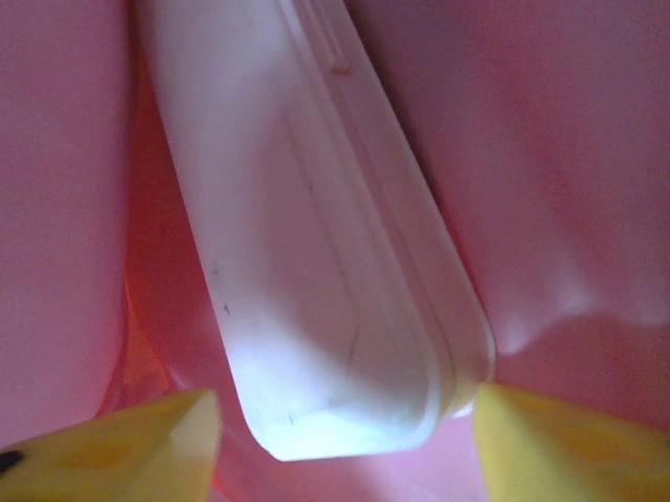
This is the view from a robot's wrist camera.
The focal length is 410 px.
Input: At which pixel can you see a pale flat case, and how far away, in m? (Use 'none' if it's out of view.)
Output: (314, 261), 0.10 m
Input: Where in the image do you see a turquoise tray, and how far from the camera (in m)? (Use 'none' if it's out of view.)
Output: none
